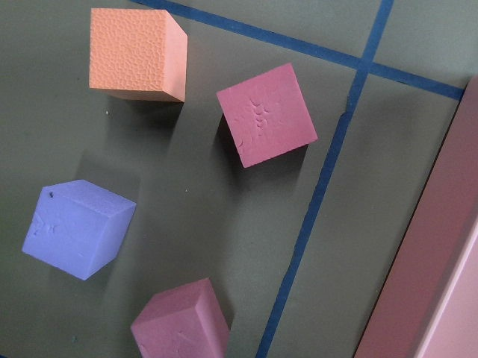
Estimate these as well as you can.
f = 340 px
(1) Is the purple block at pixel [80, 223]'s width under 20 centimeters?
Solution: yep
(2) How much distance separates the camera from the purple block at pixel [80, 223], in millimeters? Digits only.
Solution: 285
